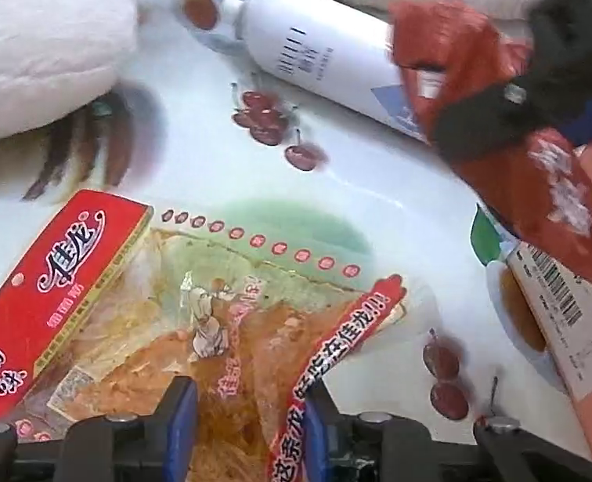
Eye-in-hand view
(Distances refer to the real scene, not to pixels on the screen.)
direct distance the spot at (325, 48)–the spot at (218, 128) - 3.1in
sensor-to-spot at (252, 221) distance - 11.2in
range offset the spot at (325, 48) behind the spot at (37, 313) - 5.6in
